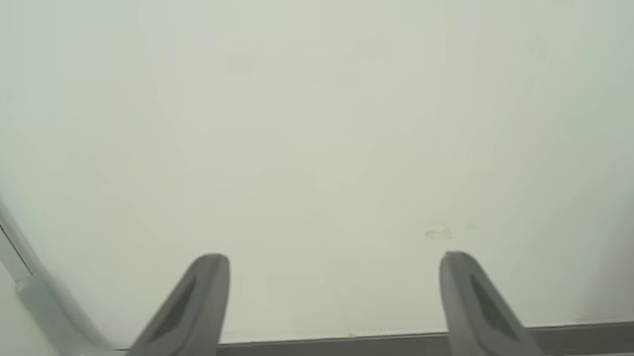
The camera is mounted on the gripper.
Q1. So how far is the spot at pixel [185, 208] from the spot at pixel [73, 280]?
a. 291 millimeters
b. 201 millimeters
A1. a.

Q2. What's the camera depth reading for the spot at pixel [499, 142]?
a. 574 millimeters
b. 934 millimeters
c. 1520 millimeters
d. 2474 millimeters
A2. a.

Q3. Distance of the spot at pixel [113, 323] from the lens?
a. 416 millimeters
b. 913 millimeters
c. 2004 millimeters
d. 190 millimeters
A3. b.

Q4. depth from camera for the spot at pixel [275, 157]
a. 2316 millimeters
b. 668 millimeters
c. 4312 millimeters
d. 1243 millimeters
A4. b.

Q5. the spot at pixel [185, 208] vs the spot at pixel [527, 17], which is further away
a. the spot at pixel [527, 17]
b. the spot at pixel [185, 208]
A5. b.

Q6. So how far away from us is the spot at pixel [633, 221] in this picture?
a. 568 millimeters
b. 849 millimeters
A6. a.

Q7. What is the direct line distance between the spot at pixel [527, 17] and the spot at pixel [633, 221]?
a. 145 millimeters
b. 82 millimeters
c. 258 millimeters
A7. c.

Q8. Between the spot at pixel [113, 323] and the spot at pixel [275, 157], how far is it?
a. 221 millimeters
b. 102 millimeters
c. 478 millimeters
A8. c.

